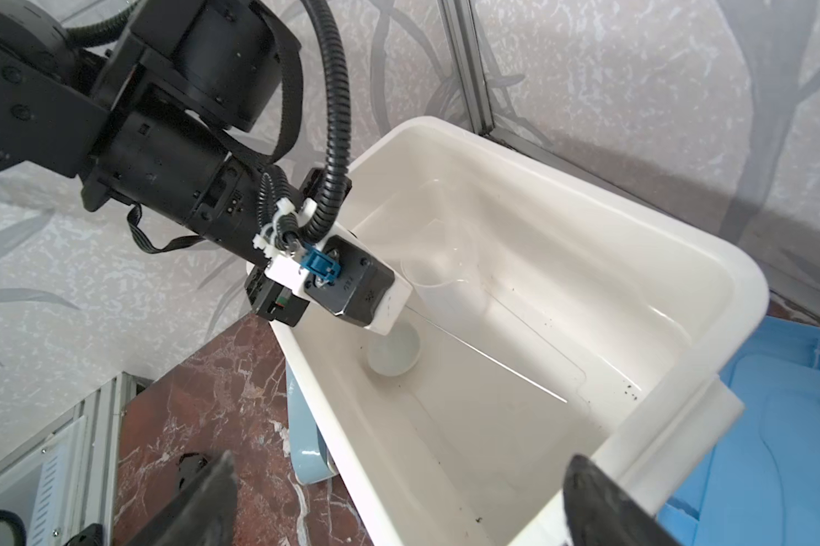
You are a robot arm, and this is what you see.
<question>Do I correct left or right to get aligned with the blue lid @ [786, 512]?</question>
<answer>right</answer>
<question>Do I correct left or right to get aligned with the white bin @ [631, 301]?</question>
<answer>right</answer>
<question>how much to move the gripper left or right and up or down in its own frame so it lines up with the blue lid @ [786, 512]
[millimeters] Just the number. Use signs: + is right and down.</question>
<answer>(268, 170)</answer>
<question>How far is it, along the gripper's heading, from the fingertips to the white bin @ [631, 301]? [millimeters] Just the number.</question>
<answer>171</answer>
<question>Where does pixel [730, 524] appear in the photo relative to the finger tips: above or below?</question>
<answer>below</answer>
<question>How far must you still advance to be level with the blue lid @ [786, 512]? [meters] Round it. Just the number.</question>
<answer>0.09</answer>
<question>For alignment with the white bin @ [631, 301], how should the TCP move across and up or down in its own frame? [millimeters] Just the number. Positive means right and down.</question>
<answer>(179, 63)</answer>
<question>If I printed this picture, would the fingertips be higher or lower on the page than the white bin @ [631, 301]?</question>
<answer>lower</answer>
